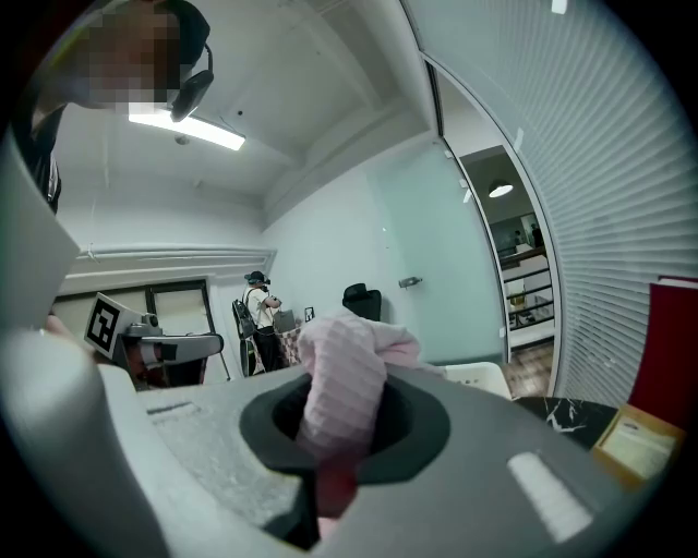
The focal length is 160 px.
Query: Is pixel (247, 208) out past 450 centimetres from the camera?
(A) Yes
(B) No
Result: (B) No
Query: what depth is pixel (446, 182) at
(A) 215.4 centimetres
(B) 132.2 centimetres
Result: (B) 132.2 centimetres
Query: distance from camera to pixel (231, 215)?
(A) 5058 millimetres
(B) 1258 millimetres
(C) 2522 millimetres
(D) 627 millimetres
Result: (C) 2522 millimetres
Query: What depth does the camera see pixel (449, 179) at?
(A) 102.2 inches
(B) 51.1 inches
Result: (B) 51.1 inches
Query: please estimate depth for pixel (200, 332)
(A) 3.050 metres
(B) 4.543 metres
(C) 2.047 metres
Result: (C) 2.047 metres
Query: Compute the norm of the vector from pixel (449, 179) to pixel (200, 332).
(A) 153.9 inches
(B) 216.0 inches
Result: (A) 153.9 inches
